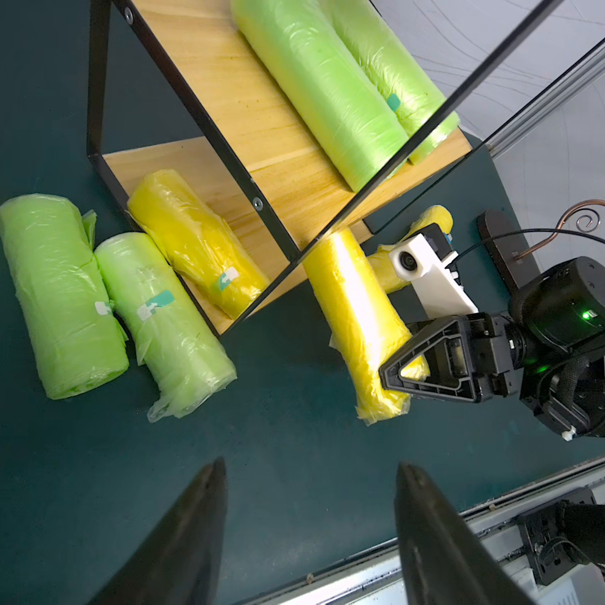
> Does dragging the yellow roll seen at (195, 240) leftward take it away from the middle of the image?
Yes
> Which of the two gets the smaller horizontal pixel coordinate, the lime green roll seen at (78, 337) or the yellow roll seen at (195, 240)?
The lime green roll
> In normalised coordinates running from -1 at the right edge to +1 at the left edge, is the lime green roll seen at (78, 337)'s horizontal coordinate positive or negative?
Positive
